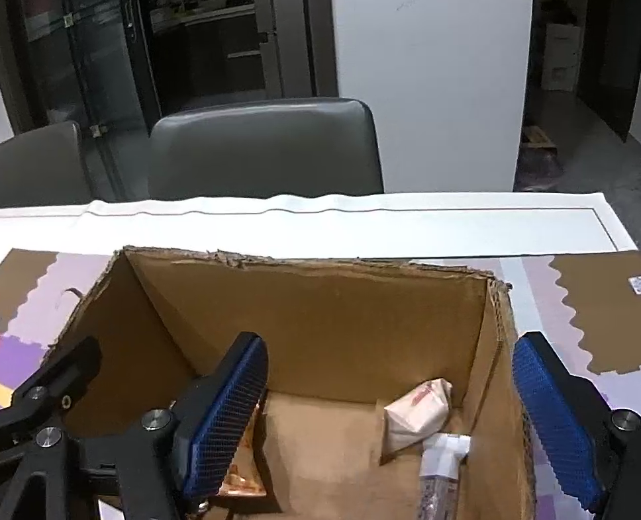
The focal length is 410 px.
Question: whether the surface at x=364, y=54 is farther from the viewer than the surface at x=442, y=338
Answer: Yep.

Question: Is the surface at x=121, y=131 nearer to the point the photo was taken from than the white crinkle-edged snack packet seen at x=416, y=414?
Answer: Nope.

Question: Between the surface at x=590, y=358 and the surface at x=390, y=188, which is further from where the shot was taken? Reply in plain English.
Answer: The surface at x=390, y=188 is further away.

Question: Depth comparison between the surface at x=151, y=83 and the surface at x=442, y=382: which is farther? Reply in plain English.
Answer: It would be the surface at x=151, y=83.

